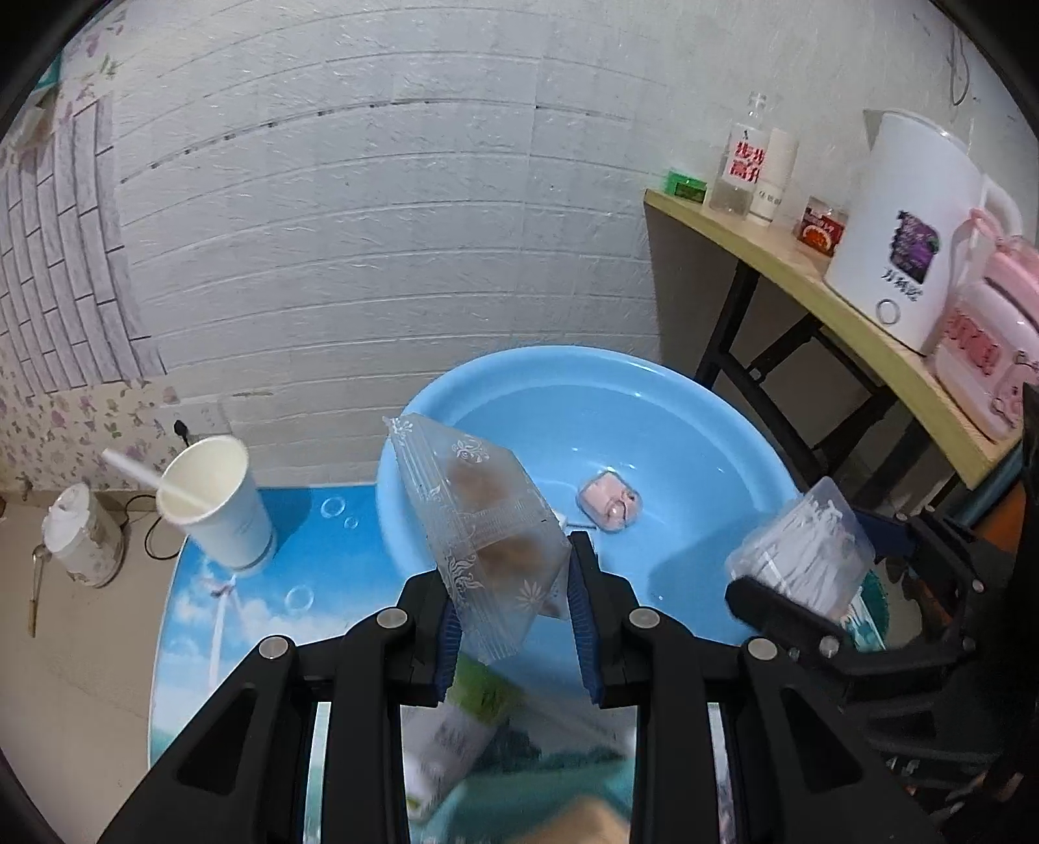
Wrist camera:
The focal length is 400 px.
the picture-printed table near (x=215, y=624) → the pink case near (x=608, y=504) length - 11.9 in
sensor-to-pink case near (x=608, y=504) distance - 11.3 in
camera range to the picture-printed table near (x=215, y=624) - 7.8 in
